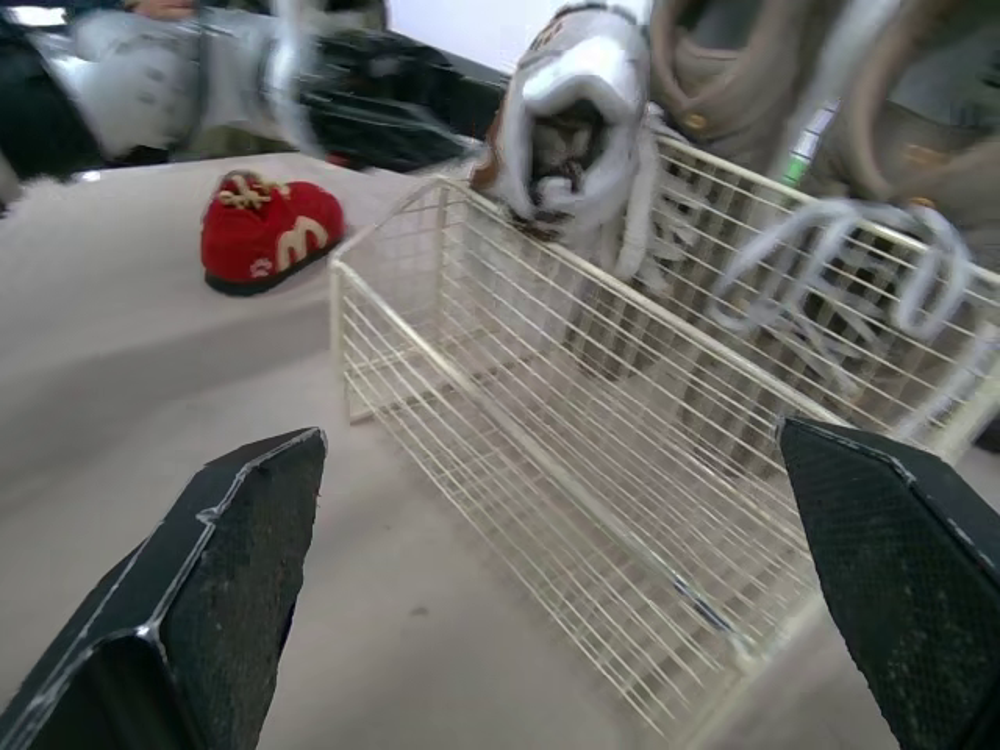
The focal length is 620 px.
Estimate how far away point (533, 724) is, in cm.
22.7
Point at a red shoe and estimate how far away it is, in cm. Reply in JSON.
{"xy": [266, 230], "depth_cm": 42.6}
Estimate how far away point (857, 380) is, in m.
0.246
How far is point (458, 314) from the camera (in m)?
0.397
